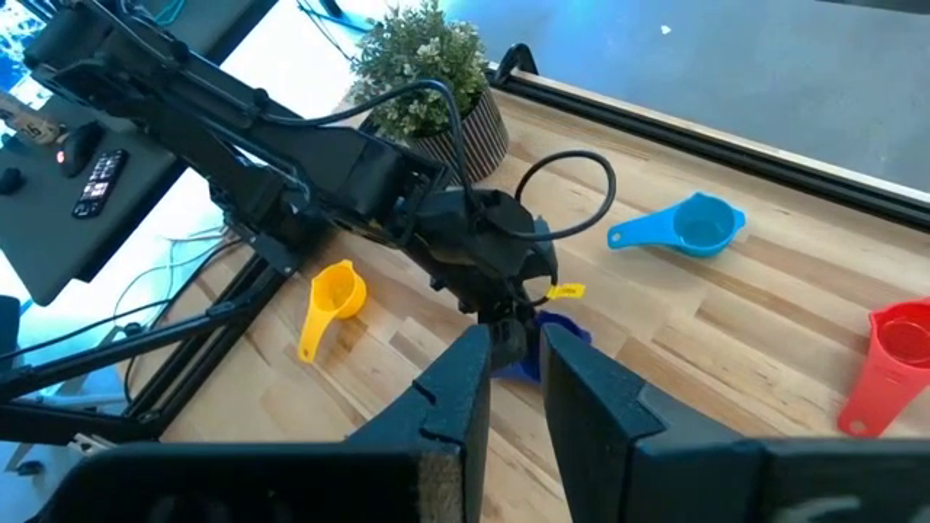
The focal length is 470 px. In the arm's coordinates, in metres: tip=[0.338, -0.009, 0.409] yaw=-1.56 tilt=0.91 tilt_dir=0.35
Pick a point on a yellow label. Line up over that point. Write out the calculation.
Yellow label: at (570, 289)
Spot straight below the gripper: (653, 468)
Error right in the picture ≈ -0.052 m
Error up in the picture ≈ 0.173 m
Picture right, in the arm's axes = (cos(yaw), sin(yaw)) = (cos(-1.56), sin(-1.56)) = (0.011, -1.000)
Picture up, in the arm's axes = (-sin(yaw), cos(yaw)) = (1.000, 0.011)
Move = error right × picture right + error up × picture up = -0.052 × (0.011, -1.000) + 0.173 × (1.000, 0.011) = (0.172, 0.054) m
Target = tip + move = (0.338, -0.009) + (0.172, 0.054) = (0.510, 0.045) m
Distance to move = √(0.172² + 0.054²) = 0.180 m
Already lined up (within 0.02 m)? 0.180 ≥ 0.02, so no
